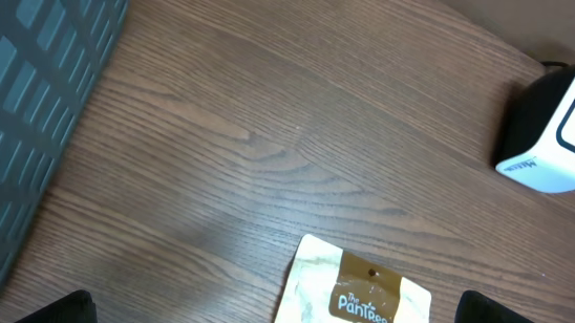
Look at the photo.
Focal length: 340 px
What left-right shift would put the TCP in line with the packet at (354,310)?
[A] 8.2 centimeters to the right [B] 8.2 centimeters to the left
[A]
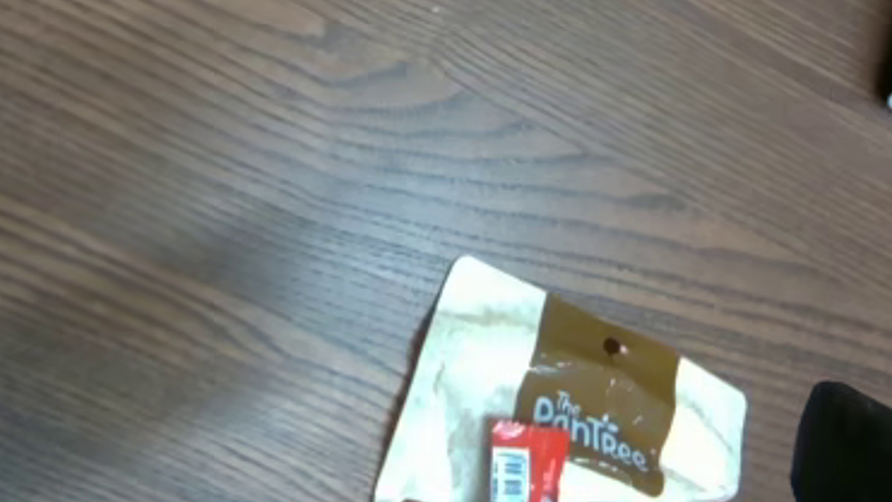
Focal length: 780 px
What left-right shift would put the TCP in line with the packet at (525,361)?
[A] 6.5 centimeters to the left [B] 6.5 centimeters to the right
[B]
